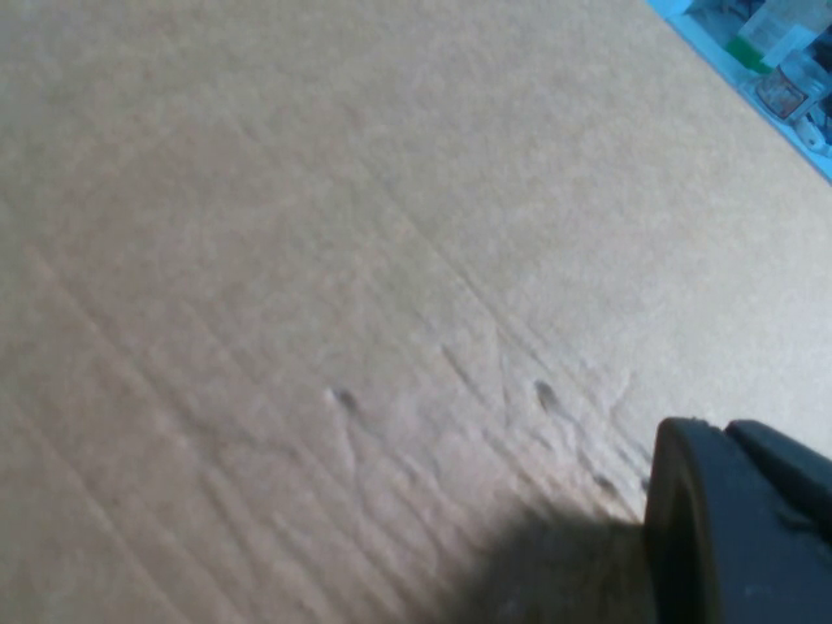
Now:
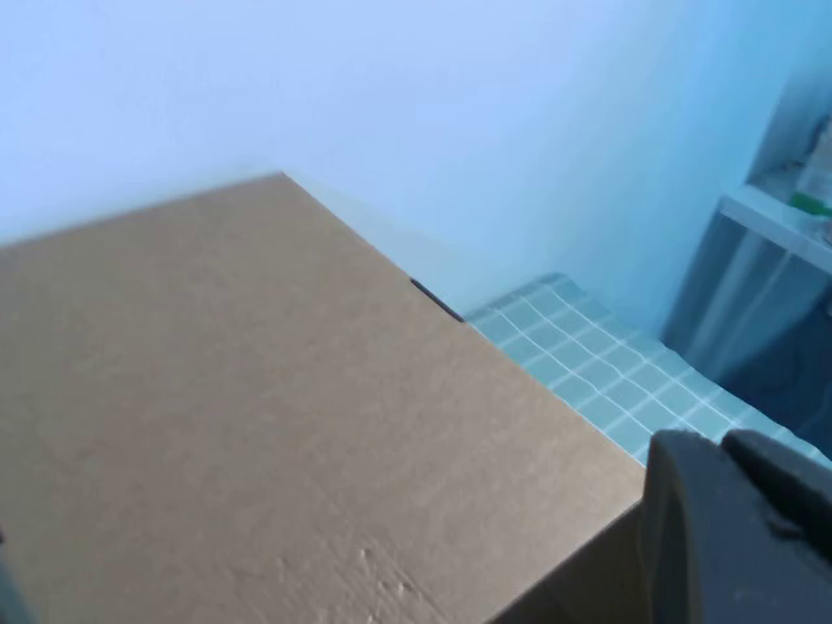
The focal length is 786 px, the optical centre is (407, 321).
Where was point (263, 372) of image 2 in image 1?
out of view
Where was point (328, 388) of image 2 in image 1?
out of view
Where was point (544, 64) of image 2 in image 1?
out of view
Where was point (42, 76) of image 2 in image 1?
out of view
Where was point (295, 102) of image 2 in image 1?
out of view
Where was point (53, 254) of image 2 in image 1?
out of view
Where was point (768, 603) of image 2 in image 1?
on the gripper
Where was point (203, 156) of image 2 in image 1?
out of view
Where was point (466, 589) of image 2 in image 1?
hidden
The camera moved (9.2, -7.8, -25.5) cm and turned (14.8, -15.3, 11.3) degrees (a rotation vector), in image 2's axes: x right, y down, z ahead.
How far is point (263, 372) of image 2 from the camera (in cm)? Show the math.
Same point in image 1: out of view, so can't triangulate
Estimated depth ≈ 46.9 cm
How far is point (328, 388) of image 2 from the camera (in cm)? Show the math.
Same point in image 1: out of view, so can't triangulate
Estimated depth ≈ 46.7 cm
